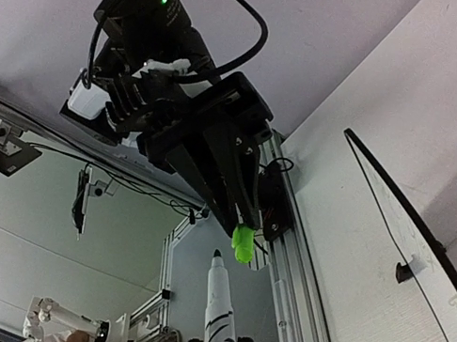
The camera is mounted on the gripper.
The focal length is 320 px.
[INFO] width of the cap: 15 millimetres
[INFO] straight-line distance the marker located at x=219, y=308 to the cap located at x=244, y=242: 103 millimetres
